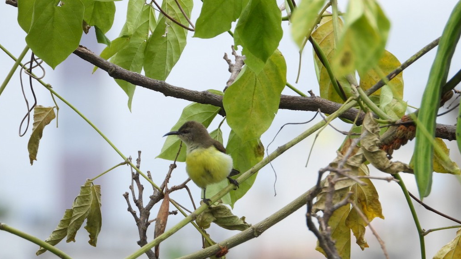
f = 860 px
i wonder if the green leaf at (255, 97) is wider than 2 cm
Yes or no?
Yes
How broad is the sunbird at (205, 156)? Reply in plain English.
I'd put it at 3.9 cm.
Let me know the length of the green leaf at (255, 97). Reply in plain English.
Around 6.6 cm, longest side.
